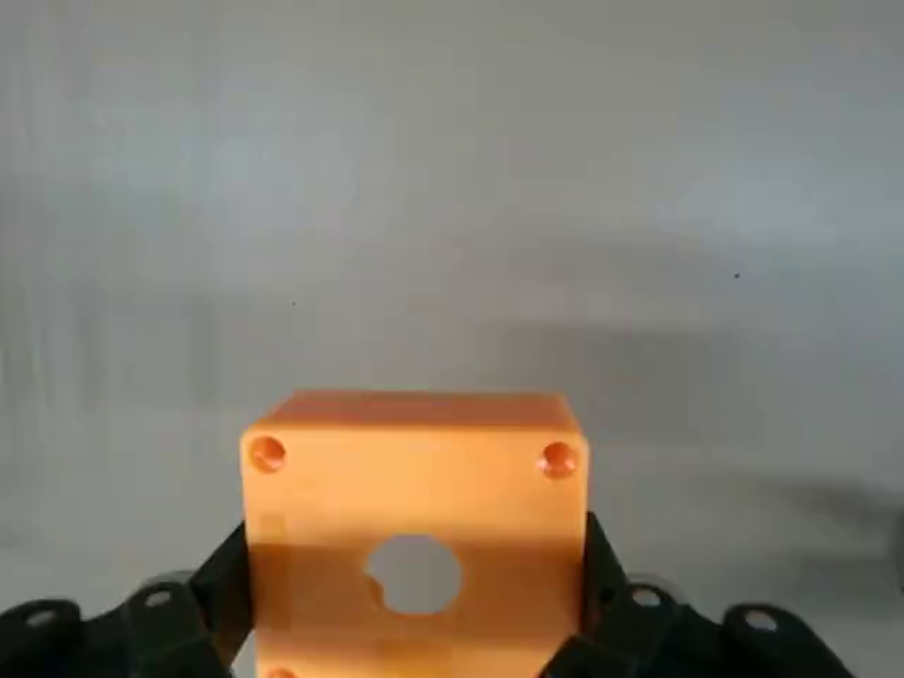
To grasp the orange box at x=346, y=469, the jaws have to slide left.
